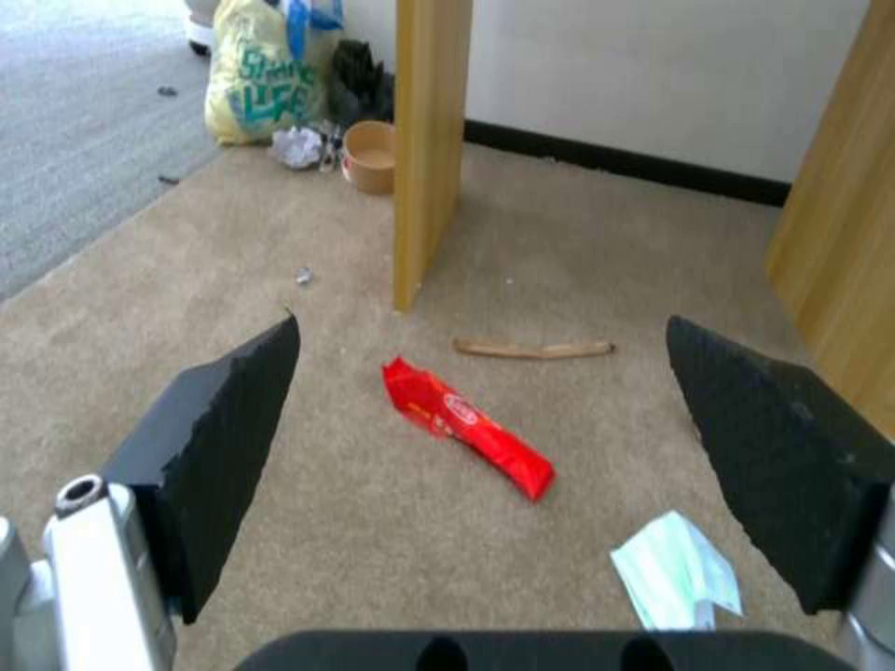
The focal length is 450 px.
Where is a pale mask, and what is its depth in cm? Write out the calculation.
Location: (680, 571)
Edge pixels: (630, 599), (722, 555)
Size in the image = sqrt((722 - 630)**2 + (599 - 555)**2) = 102 px
Actual size ~ 9.7 cm
Depth = focal length * actual size / size in the image = 450 * 9.7 / 102 = 42.8 cm
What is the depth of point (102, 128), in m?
1.147
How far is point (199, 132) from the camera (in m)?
1.169
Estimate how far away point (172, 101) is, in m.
1.306
